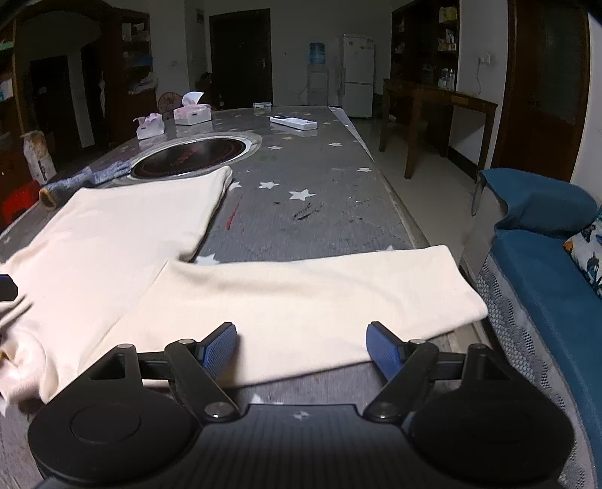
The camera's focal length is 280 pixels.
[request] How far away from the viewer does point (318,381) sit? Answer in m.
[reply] Around 0.14 m.
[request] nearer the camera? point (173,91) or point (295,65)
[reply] Point (173,91).
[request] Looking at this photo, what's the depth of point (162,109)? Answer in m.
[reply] Around 3.39 m.
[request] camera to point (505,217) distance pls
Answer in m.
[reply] Around 0.77 m.
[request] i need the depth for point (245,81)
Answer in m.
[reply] Around 4.01 m.
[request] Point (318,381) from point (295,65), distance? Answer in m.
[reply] Around 5.01 m.
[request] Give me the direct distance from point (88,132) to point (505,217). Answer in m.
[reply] Around 5.47 m.
